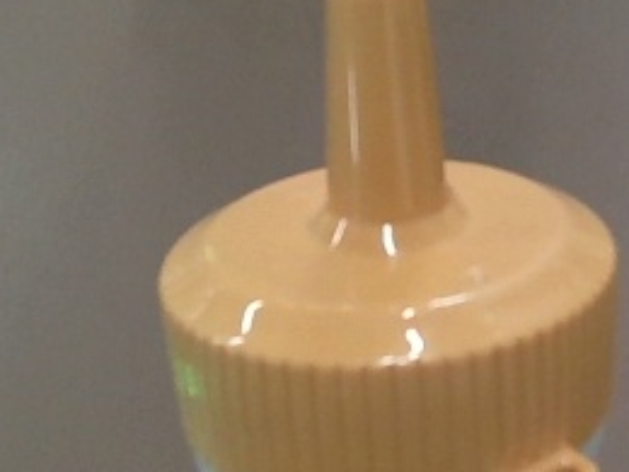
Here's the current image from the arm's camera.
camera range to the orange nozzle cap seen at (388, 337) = 8.2 centimeters
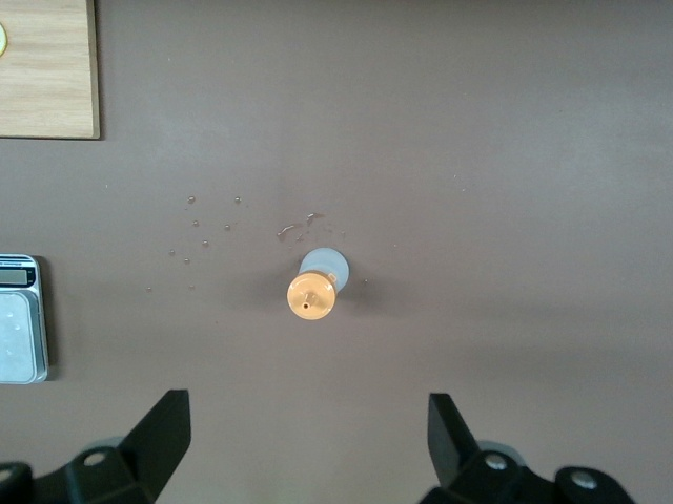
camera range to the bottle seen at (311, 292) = 43.6 centimeters
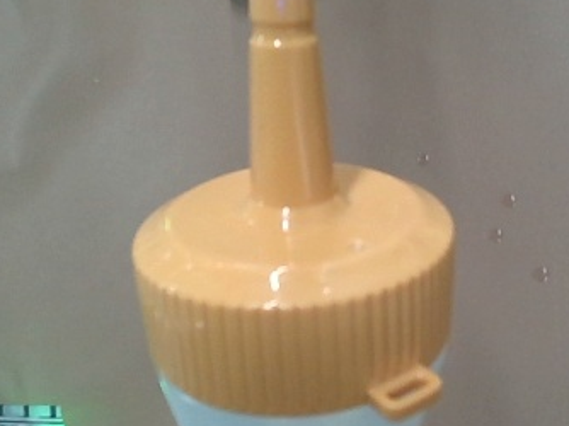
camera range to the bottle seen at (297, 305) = 8.9 centimeters
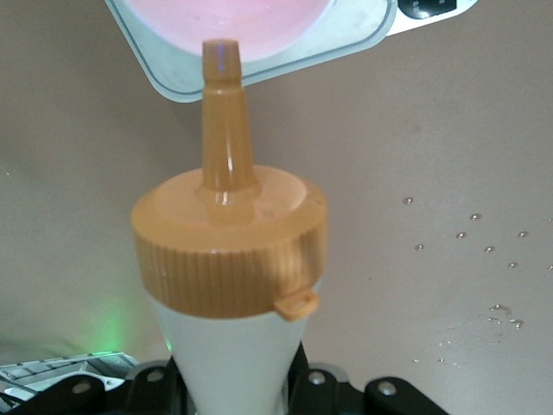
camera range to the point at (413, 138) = 31.1 centimeters
